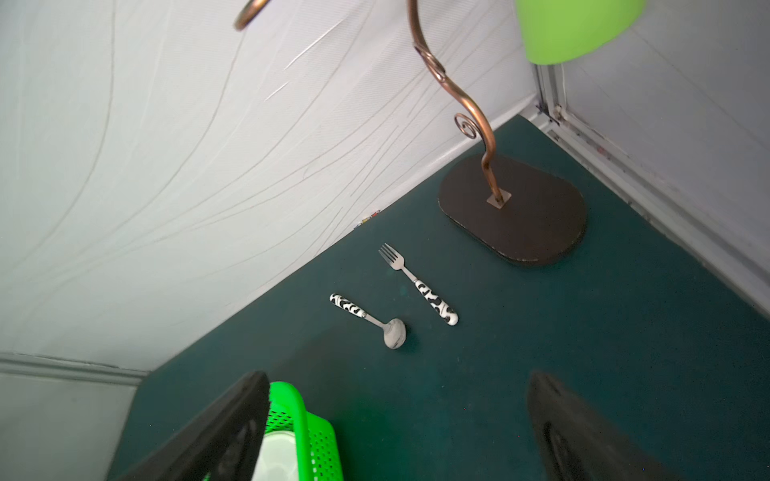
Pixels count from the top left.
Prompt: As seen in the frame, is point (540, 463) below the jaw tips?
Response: Yes.

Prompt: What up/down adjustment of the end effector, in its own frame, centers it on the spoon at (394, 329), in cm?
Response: Down 19 centimetres.

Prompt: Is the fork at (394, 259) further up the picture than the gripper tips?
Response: Yes.

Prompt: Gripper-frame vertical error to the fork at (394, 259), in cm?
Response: Down 15 centimetres.

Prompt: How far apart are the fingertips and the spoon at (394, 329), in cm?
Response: 29 centimetres.

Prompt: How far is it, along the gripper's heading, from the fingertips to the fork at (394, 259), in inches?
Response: 13 inches.

